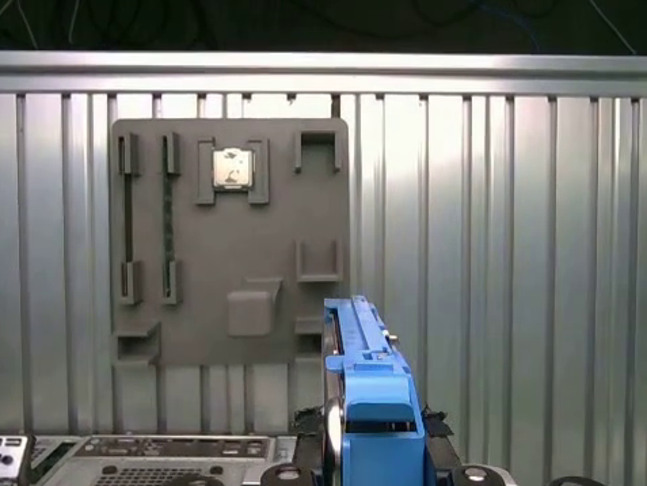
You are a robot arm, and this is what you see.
Work out how far the disk @ [361, 371] is from the camera's viewpoint. Use m. Roughly is fine. Digits only.
Answer:
0.15
camera to the spot at [536, 139] distance pls
Use m. Roughly is fine. Digits only.
Answer:
0.48
Can you measure the spot at [227, 455] to the grey fixture plate @ [232, 239]? Use m. Roughly is fine. Digits only.
Answer:
0.18
Is the separation between the grey fixture plate @ [232, 239] and the camera under 1.1 meters? Yes or no?
Answer:
yes
Taking 1.2 meters as the threshold, is the spot at [640, 288] beyond it from the camera? Yes or no?
Answer:
no
The spot at [403, 139] and the disk @ [361, 371]: distance? Use m. Roughly is fine. Digits only.
Answer:
0.36
